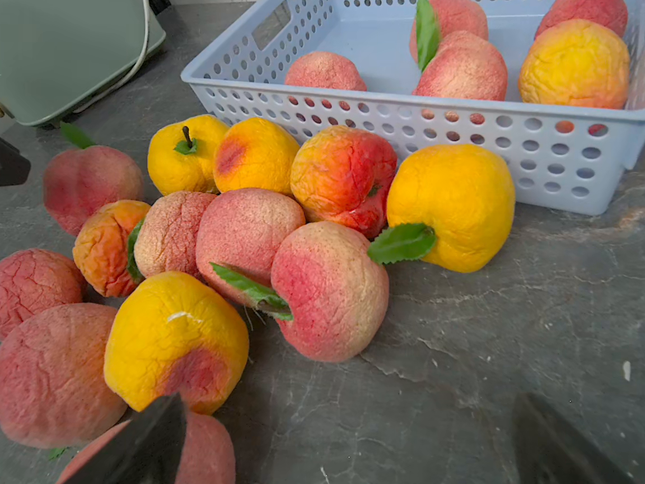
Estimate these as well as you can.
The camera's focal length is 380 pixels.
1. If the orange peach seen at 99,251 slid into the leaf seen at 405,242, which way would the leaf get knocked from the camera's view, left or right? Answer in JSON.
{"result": "right"}
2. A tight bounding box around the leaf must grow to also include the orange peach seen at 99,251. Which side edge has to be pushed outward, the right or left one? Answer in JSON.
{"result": "left"}
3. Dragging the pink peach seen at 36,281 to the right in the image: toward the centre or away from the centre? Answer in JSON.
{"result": "toward the centre"}
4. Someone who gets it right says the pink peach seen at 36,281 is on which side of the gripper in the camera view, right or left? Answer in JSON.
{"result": "left"}
